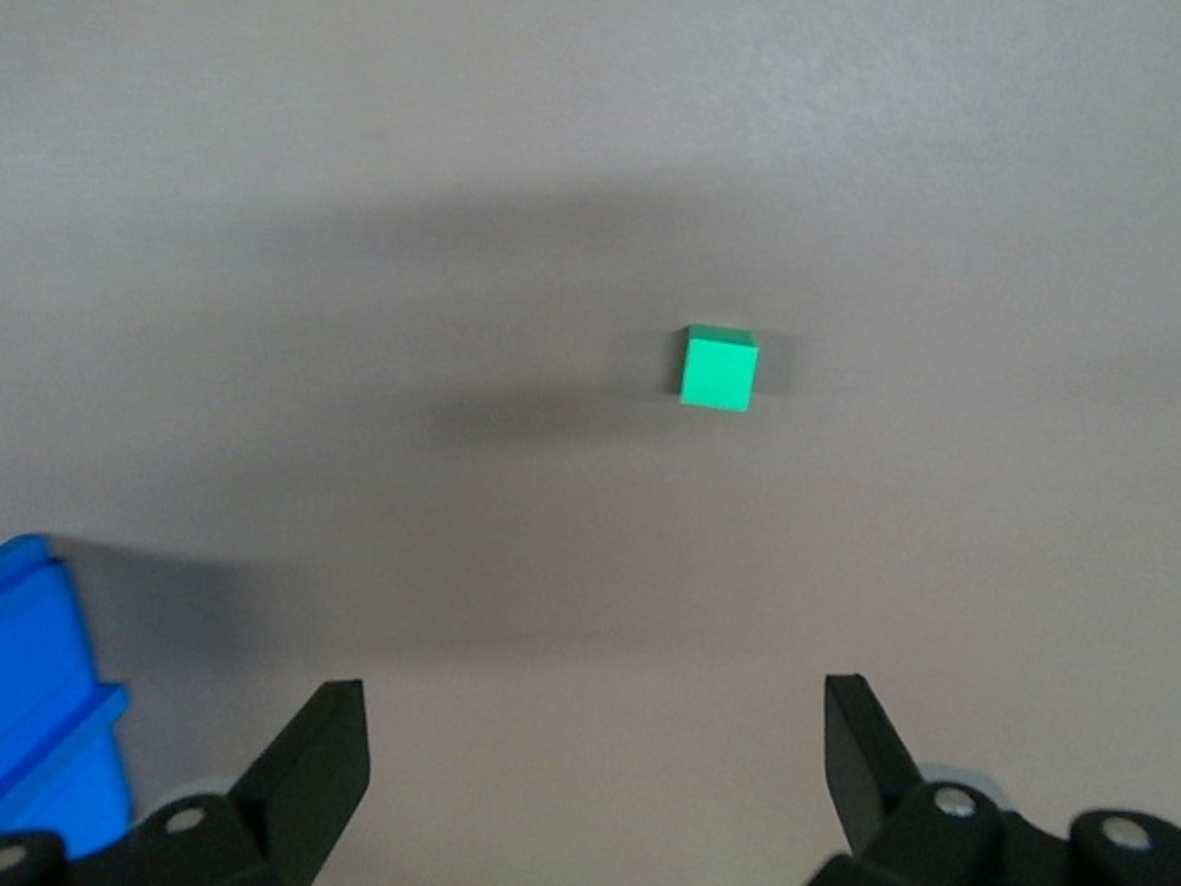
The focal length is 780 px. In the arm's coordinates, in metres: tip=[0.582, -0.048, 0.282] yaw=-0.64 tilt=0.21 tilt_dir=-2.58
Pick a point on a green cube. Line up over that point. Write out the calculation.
Green cube: pixel (720, 354)
Going straight down, the gripper lands at: (662, 355)
Offset right in the image ≈ 0.031 m
Offset up in the image ≈ 0.008 m
Image right, in the arm's axes = (cos(yaw), sin(yaw)) = (cos(-0.64), sin(-0.64)) = (0.802, -0.597)
Image up, in the arm's axes = (-sin(yaw), cos(yaw)) = (0.597, 0.802)
Move = offset right × image right + offset up × image up = 0.031 × (0.802, -0.597) + 0.008 × (0.597, 0.802) = (0.030, -0.012) m
Target = tip + move = (0.582, -0.048) + (0.030, -0.012) = (0.612, -0.060) m
Distance to move = √(0.030² + (-0.012)²) = 0.032 m
Lined up to begin with (within 0.02 m)? 0.032 ≥ 0.02, so no
